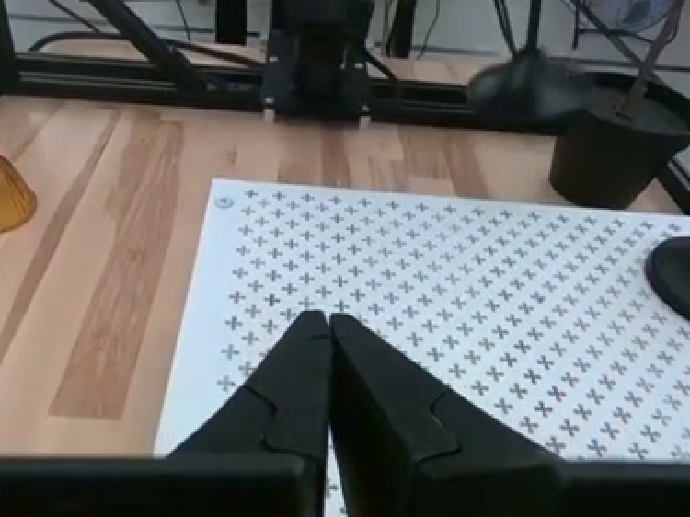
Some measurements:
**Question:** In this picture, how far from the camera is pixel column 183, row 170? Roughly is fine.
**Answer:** 57 centimeters.

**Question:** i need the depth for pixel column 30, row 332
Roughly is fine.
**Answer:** Depth: 40 centimeters.

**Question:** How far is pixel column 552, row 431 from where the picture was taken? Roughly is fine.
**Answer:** Around 25 centimeters.

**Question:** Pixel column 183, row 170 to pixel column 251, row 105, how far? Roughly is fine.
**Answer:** Estimated: 14 centimeters.

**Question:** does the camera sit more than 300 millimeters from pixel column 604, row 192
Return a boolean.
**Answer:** true

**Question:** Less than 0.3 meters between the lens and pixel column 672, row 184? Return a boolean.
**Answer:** false

